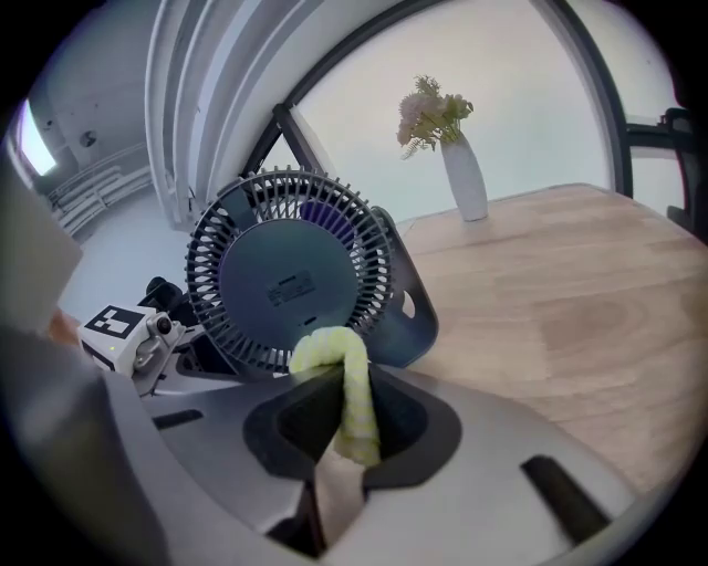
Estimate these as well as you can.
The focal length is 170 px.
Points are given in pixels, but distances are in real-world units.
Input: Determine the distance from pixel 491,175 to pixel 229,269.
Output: 101.8 cm
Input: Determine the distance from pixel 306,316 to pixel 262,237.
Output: 5.3 cm
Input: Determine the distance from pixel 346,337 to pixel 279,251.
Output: 6.7 cm
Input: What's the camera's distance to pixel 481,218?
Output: 31.2 cm
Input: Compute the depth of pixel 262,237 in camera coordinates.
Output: 8.1 cm
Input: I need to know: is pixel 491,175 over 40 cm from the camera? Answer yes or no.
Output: Yes
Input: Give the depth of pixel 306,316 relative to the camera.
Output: 9.9 cm
